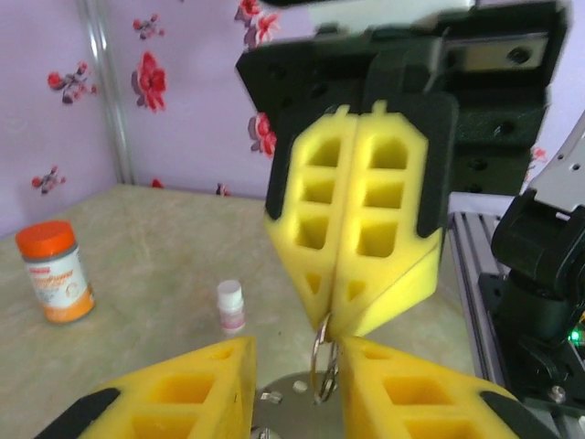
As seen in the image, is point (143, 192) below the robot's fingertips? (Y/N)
N
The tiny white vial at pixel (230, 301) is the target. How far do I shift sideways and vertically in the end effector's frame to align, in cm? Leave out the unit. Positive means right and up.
[-7.1, -18.8]
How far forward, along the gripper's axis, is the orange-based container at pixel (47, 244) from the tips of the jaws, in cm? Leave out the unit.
23.1
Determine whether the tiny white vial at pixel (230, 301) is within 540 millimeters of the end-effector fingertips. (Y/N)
Y
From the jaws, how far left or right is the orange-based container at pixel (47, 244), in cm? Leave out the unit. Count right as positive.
-25.6
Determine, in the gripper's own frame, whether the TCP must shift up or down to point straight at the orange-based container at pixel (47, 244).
down
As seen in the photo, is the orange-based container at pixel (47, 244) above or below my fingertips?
above
